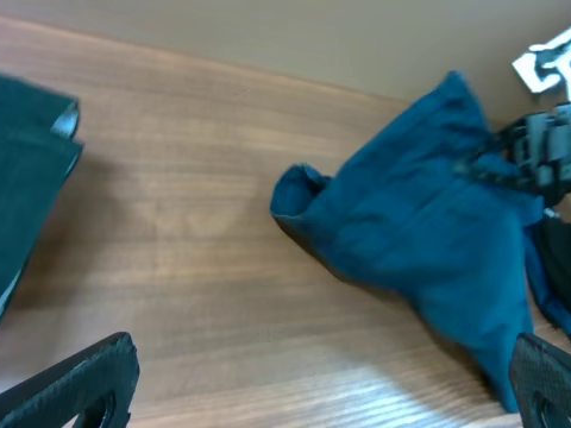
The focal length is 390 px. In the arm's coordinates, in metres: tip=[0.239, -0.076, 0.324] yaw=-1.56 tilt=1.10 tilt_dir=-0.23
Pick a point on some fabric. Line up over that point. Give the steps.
Fabric: pixel (412, 227)
Where the gripper would land: below the image
Offset right in the image: about 0.179 m
Offset up in the image: about 0.184 m
Image right, in the arm's axes = (cos(yaw), sin(yaw)) = (cos(-1.56), sin(-1.56)) = (0.011, -1.000)
Image up, in the arm's axes = (-sin(yaw), cos(yaw)) = (1.000, 0.011)
Move = offset right * image right + offset up * image up = 0.179 * (0.011, -1.000) + 0.184 * (1.000, 0.011) = (0.186, -0.177) m
Target = tip + move = (0.239, -0.076) + (0.186, -0.177) = (0.425, -0.253) m
Length of the move = sqrt(0.186^2 + (-0.177)^2) = 0.257 m
Lined up before the move (within 0.02 m)? 0.257 >= 0.02, so no
